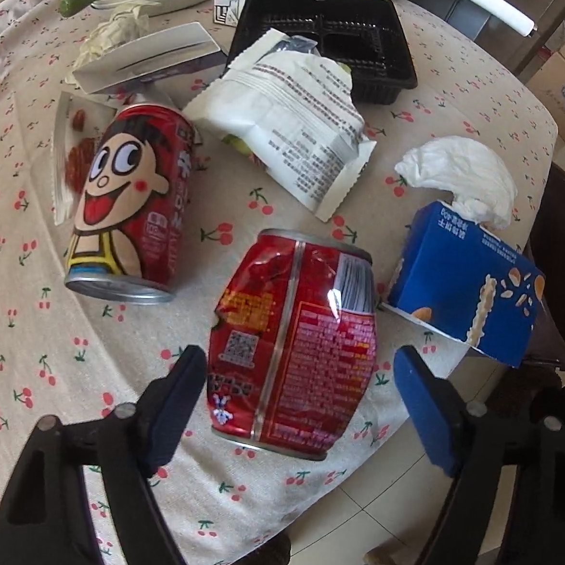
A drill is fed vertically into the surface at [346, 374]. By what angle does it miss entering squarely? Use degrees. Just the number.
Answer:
22
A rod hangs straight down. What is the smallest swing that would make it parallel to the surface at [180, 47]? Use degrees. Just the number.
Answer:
26
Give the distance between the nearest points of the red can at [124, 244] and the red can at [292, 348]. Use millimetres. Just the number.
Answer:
18
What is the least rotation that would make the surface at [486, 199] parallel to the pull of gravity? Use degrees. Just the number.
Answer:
80
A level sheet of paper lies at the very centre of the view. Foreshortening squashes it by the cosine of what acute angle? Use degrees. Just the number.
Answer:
15
